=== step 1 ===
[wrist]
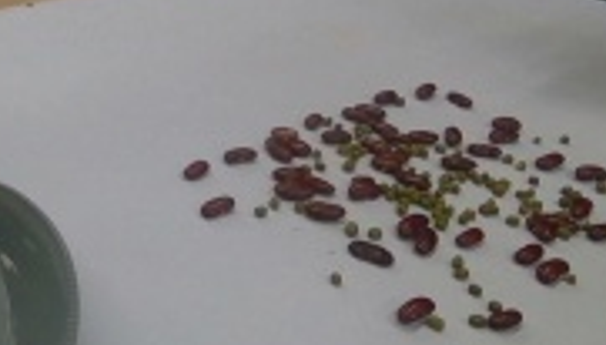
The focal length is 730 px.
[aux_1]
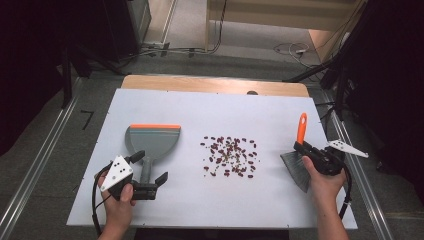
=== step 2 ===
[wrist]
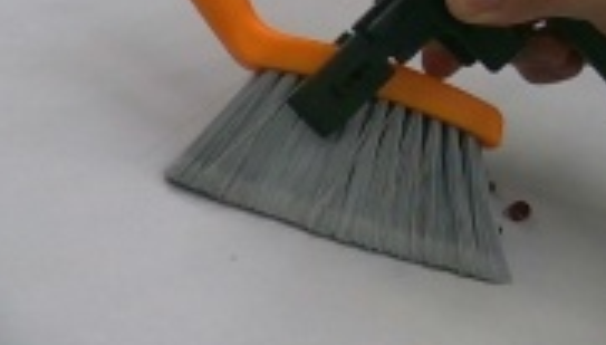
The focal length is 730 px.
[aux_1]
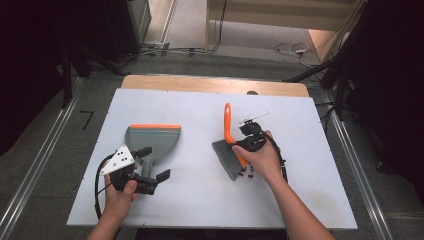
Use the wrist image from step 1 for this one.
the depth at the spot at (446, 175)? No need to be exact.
About 14 inches

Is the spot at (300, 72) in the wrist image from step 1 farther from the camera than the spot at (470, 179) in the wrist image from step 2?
Yes

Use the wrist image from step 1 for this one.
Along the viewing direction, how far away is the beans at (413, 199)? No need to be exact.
About 13 inches

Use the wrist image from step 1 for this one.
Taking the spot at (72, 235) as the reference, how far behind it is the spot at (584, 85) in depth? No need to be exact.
About 8 inches

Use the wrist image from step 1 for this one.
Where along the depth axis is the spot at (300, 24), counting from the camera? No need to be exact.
About 19 inches

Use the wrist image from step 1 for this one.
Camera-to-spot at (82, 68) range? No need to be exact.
About 15 inches

